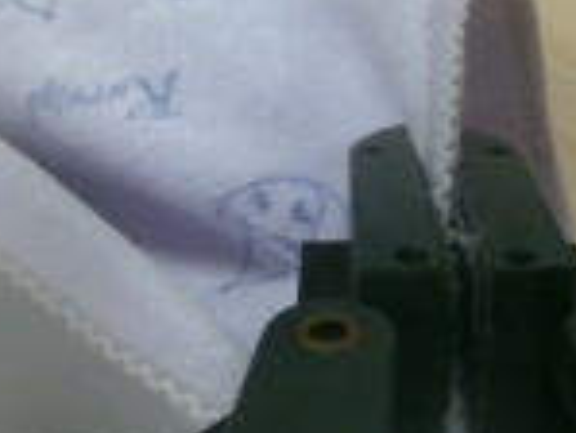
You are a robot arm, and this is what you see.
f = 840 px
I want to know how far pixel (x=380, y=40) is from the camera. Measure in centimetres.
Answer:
Maybe 12.0 cm.
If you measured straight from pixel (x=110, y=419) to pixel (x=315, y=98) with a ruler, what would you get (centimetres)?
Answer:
They're about 5.5 cm apart.
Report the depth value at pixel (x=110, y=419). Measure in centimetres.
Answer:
Roughly 12.1 cm from the viewpoint.
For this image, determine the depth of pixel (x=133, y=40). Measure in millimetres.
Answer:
Looks like 162 mm.
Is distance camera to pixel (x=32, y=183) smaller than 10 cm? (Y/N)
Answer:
N
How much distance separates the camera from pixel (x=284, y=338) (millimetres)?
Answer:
Somewhere near 70 mm.
